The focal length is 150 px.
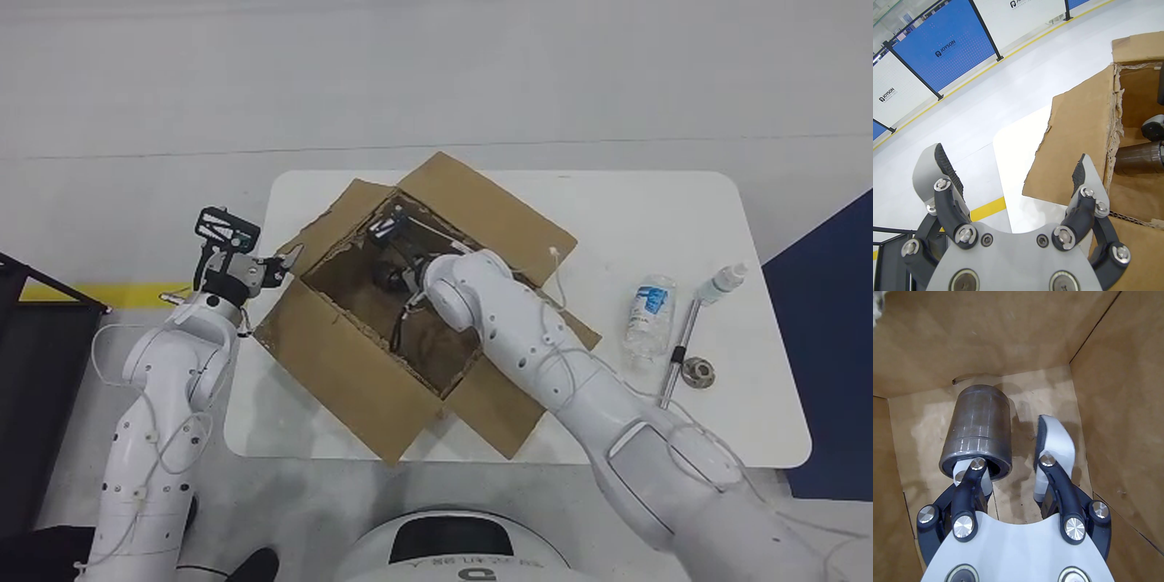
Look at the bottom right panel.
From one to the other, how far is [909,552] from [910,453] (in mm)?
113

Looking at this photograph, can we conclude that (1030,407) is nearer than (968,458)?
No

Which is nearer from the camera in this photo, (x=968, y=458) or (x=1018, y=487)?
(x=968, y=458)

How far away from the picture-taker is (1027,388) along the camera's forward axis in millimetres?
172

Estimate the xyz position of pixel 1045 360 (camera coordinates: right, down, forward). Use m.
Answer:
(0.027, -0.079, 0.152)

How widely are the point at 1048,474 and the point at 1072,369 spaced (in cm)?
13.6

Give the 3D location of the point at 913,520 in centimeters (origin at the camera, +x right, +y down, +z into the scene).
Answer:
(-12.5, 10.1, 19.0)

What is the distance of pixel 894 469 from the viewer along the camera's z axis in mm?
181

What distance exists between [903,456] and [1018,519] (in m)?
0.15

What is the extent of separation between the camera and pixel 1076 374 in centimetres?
15.7

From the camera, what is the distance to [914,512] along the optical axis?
0.19m

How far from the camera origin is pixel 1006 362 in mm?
146

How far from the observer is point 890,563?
15.6 centimetres

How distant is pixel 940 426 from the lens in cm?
18.0

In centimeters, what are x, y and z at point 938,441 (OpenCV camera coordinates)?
(-9.2, 0.6, 18.0)

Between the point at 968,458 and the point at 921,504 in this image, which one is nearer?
the point at 968,458

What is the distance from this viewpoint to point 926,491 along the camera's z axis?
18.6 cm

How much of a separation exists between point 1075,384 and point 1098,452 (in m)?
0.08

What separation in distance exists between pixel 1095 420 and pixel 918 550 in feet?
0.82

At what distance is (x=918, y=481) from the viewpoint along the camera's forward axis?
18.5 centimetres

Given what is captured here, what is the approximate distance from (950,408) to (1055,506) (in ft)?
0.51
